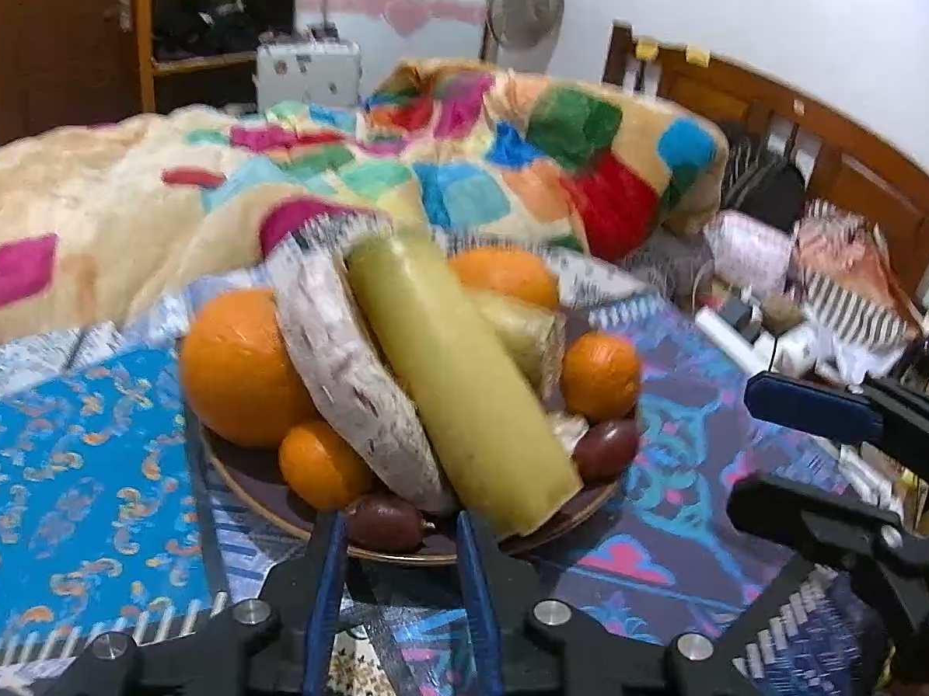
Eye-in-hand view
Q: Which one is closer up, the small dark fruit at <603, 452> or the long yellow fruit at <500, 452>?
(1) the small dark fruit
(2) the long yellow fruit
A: (2) the long yellow fruit
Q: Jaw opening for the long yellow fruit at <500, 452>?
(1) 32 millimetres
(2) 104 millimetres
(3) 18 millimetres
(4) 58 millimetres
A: (1) 32 millimetres
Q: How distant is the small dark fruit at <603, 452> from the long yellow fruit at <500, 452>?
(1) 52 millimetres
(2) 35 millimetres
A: (1) 52 millimetres
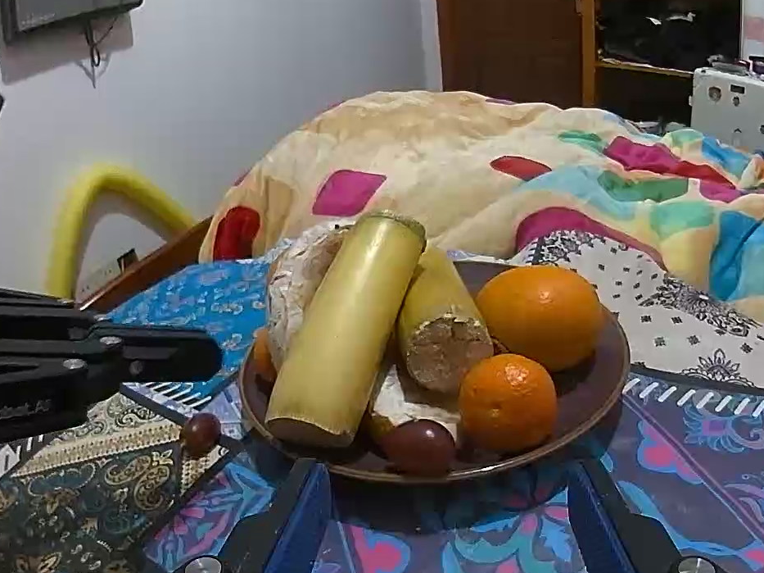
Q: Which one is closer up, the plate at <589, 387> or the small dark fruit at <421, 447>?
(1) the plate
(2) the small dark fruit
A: (2) the small dark fruit
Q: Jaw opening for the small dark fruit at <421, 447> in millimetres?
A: 19 millimetres
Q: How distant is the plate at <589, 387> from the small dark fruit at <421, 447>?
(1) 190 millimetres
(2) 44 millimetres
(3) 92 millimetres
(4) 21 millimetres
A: (3) 92 millimetres
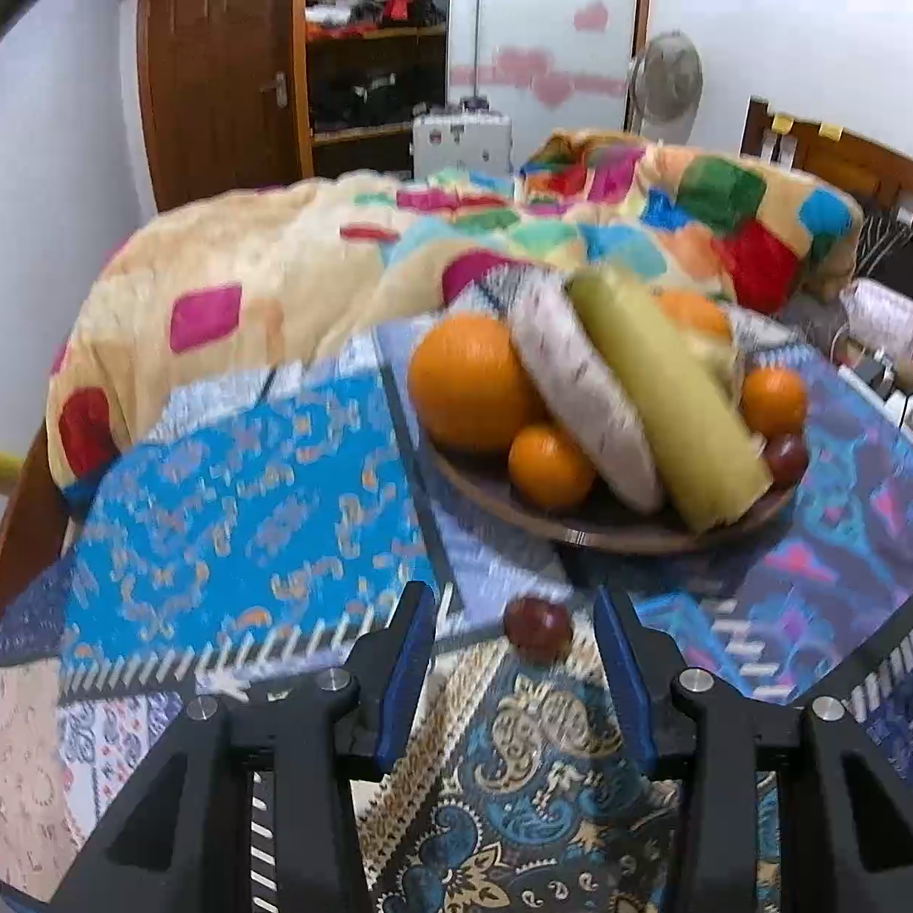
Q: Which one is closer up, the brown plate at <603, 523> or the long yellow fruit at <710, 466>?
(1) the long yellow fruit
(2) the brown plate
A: (1) the long yellow fruit
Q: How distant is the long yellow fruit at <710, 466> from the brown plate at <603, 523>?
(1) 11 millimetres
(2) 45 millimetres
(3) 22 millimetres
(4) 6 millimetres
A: (2) 45 millimetres
